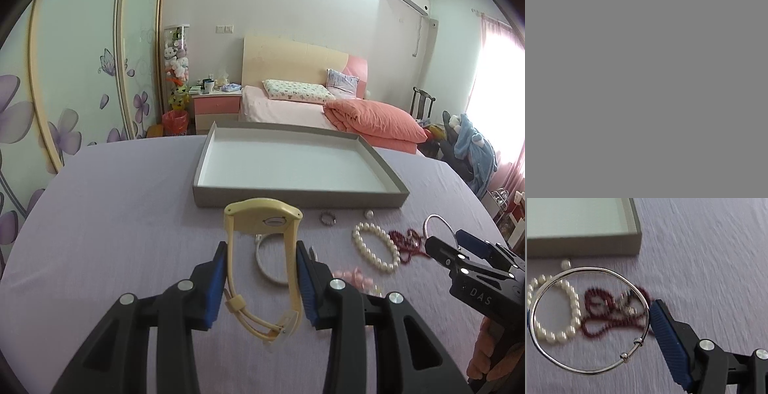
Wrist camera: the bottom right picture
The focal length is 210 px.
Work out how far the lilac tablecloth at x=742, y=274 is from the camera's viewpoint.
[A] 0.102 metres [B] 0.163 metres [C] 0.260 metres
[C]

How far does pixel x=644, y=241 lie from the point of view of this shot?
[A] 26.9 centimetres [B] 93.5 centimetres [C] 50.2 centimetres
[A]

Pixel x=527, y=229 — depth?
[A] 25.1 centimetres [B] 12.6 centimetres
[A]

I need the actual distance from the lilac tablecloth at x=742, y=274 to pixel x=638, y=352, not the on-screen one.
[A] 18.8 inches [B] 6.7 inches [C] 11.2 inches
[B]

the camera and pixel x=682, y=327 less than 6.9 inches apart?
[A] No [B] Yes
[B]

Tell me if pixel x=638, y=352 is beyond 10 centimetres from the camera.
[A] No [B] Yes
[B]

